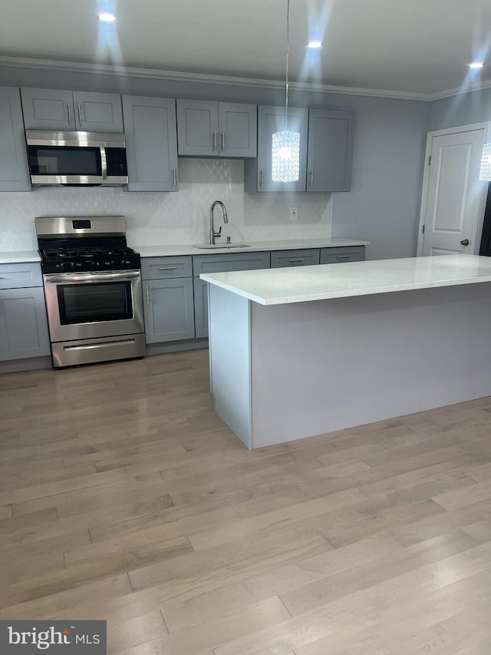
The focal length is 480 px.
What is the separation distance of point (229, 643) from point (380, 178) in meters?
5.18

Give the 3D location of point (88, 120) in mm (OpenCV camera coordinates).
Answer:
(-1304, -1721, 3986)

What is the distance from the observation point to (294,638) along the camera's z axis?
1.55 m

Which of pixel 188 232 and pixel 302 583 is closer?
pixel 302 583

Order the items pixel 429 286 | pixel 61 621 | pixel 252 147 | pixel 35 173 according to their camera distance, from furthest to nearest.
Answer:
pixel 252 147 → pixel 35 173 → pixel 429 286 → pixel 61 621

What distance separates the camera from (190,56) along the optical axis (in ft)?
12.8

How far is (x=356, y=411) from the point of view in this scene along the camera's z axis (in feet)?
9.91

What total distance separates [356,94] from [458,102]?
3.66ft

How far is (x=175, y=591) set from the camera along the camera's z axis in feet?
5.73

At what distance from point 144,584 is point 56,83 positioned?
158 inches

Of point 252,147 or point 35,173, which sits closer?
point 35,173

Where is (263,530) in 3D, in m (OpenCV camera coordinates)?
(0.08, 0.88, 2.08)

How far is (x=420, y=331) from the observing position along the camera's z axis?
122 inches

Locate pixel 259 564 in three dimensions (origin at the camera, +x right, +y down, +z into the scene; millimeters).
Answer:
(56, 926, 1881)

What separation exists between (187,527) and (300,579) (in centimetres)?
55

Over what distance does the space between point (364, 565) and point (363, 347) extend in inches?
53.9

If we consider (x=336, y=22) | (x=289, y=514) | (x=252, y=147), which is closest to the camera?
(x=289, y=514)

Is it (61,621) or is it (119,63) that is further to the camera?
(119,63)

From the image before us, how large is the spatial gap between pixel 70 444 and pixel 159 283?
1.86 meters

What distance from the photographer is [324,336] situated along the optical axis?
2.80 metres

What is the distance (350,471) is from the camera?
99.0 inches

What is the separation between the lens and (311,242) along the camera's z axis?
5.11 meters

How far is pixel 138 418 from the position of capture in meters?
3.16
